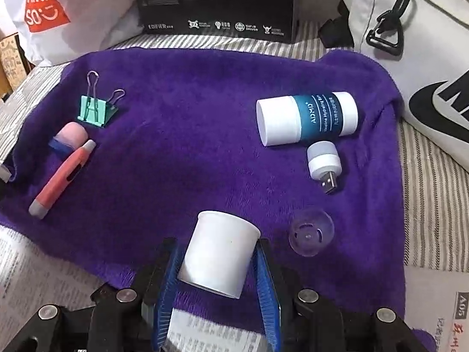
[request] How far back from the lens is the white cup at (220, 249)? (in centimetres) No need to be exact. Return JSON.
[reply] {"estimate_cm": 10}
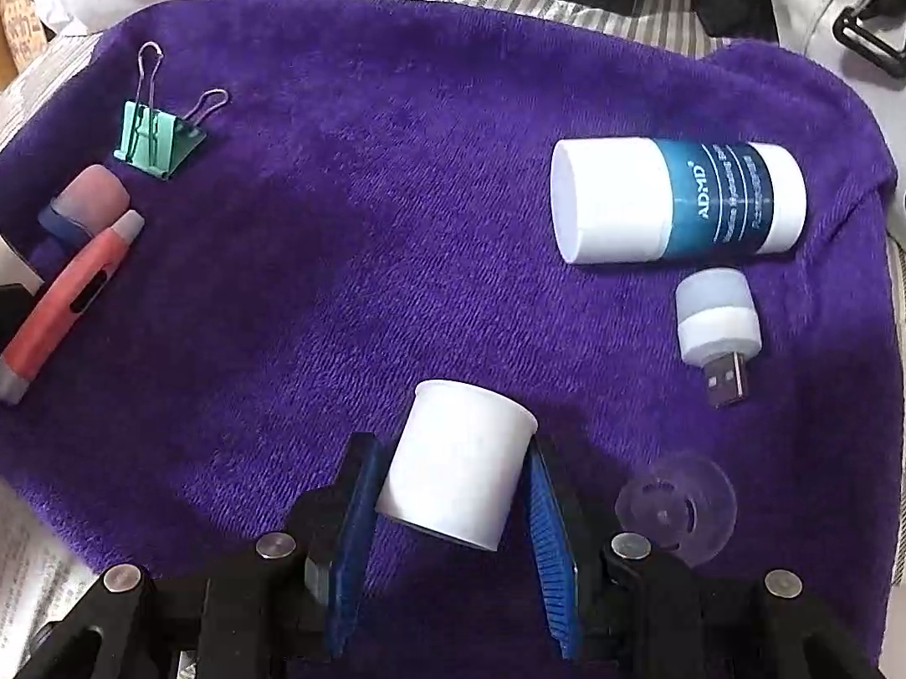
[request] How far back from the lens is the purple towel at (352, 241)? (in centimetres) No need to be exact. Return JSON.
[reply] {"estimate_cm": 16}
